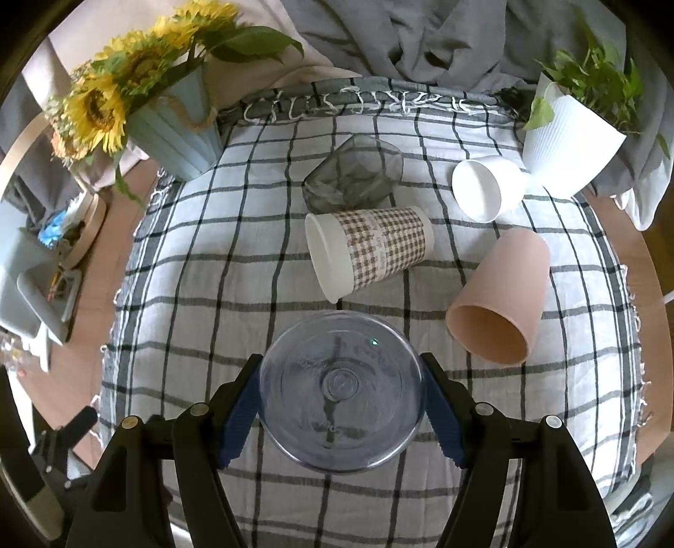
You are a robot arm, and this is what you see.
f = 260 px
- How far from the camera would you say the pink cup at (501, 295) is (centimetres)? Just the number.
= 14.8
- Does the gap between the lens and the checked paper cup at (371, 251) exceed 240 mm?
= No
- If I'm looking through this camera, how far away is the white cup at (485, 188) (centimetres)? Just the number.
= 21.5
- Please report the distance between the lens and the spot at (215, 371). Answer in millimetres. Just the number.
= 215
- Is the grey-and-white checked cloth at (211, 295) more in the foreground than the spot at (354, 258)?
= No
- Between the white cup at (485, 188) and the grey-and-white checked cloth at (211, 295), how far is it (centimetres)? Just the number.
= 29.8
